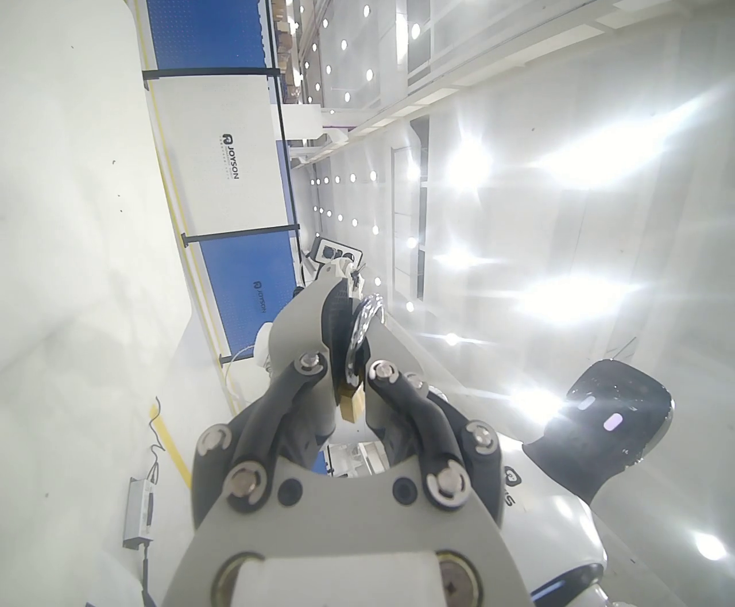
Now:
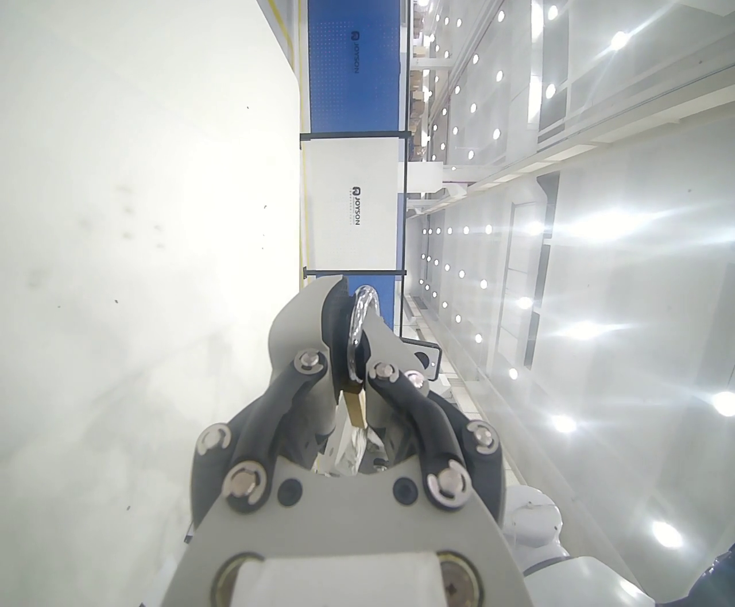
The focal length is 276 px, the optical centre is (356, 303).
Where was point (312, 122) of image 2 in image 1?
[158, 57]
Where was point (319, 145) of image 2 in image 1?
[170, 85]
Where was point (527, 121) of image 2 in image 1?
[397, 62]
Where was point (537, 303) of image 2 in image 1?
[421, 242]
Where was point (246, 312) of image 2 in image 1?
[117, 289]
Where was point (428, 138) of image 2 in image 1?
[301, 77]
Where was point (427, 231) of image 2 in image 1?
[315, 181]
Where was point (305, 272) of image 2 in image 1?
[185, 239]
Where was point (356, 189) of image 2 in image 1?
[227, 137]
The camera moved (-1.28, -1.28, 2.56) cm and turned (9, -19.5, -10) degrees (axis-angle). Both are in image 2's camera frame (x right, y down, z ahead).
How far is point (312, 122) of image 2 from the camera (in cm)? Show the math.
Same point in image 1: (158, 57)
Lens distortion: too large to triangulate
Estimated depth ≈ 262.8 cm
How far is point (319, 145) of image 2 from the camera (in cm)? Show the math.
Same point in image 1: (170, 85)
Lens distortion: too large to triangulate
Estimated depth ≈ 269.1 cm
